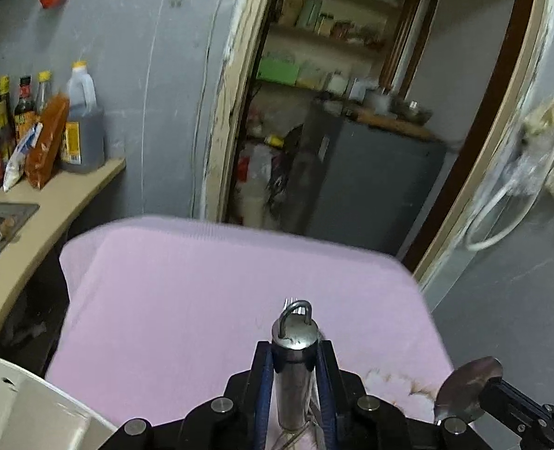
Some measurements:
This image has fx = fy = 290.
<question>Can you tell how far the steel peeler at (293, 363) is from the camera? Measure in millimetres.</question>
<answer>The camera is 104 millimetres from the steel peeler at (293, 363).</answer>
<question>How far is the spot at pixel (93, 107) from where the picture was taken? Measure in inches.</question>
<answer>Maybe 18.7 inches.</answer>
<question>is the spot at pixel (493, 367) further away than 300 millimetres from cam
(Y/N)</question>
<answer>N</answer>
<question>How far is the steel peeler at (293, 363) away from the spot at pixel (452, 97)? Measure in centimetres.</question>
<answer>Somewhere around 137.4 centimetres.</answer>
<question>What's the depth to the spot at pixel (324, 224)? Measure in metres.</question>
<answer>1.185 metres from the camera.</answer>
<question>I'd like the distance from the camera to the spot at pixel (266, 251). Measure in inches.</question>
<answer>Its depth is about 15.6 inches.</answer>
